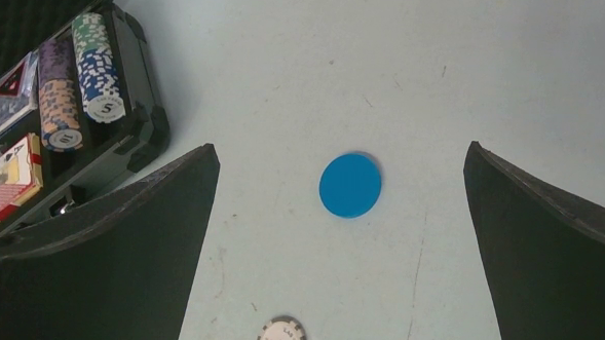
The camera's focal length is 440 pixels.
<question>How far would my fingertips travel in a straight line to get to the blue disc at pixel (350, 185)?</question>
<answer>Around 8 in, I'd say.</answer>
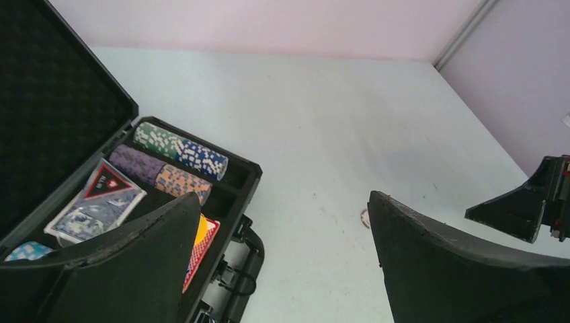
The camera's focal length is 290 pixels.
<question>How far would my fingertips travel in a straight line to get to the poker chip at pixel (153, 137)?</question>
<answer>Around 13 in, I'd say.</answer>
